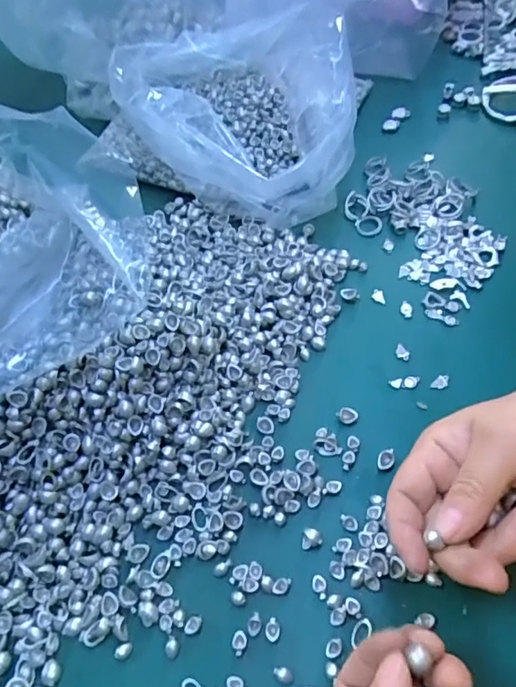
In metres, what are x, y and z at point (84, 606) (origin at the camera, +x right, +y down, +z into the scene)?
(-0.098, 0.149, 0.303)

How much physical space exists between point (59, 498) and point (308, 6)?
43.7 centimetres

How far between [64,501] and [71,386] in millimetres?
72

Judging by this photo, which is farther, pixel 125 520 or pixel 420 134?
pixel 420 134

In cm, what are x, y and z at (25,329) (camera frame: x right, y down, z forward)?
(-15.8, -0.9, 37.9)

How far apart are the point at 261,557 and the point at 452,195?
32.3cm

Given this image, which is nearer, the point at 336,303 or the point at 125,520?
the point at 125,520

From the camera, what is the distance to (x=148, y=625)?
295mm

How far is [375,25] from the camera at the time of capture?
1.719 ft

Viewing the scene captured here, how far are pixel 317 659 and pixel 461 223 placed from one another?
12.97 inches

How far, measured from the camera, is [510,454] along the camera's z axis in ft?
0.789

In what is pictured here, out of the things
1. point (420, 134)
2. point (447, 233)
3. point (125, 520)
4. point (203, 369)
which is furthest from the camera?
point (420, 134)

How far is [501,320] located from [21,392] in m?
0.326

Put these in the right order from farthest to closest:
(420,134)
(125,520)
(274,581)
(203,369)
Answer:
(420,134) > (203,369) > (125,520) > (274,581)

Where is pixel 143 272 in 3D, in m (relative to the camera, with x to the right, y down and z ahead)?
(-0.084, -0.052, 0.409)

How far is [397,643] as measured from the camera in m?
0.215

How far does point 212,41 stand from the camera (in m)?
0.498

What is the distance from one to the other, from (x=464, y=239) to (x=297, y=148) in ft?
0.527

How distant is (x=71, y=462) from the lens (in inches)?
13.35

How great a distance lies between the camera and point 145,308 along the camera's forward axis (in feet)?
1.242

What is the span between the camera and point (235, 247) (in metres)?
0.452

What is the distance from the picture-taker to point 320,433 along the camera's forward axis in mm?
345

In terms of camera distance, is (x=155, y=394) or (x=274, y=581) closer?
(x=274, y=581)
